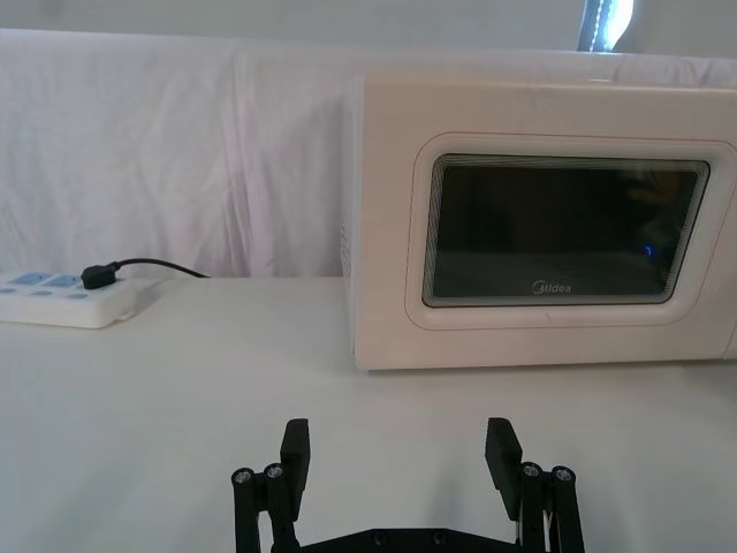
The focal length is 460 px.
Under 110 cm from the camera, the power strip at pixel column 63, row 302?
yes
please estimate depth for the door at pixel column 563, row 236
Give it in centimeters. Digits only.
37
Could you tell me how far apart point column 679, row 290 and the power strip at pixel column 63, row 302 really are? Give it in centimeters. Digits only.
60
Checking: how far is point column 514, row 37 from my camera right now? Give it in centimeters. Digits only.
84
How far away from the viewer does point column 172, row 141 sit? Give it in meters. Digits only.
0.61
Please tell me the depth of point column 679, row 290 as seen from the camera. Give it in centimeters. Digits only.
40
